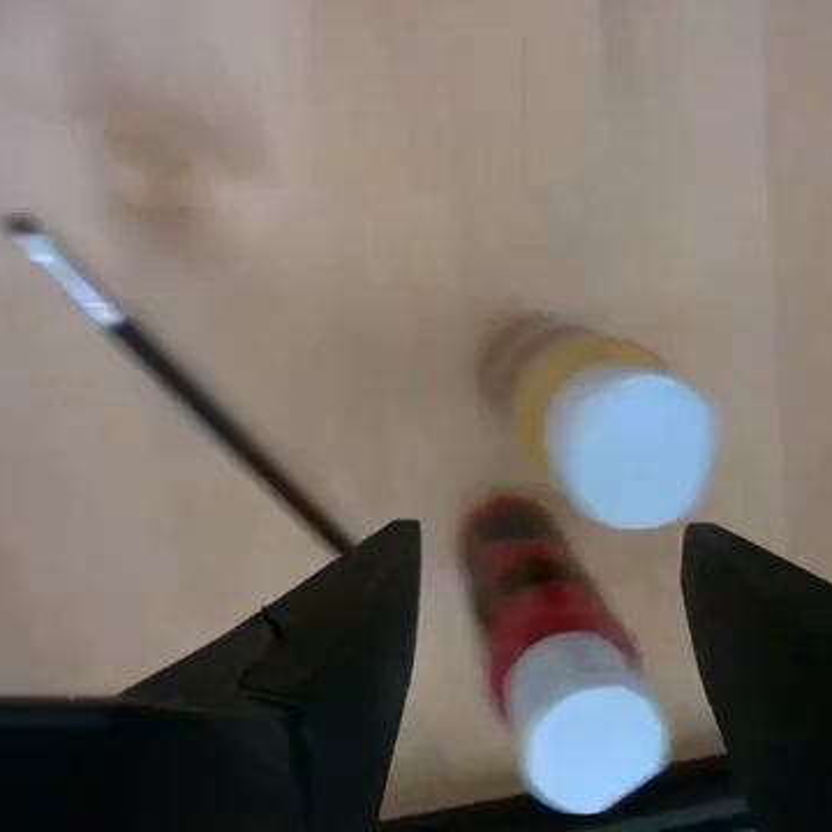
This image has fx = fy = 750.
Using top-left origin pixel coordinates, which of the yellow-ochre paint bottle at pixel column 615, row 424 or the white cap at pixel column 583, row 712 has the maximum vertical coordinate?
the white cap
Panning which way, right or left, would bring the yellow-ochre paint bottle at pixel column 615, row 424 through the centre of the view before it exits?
right
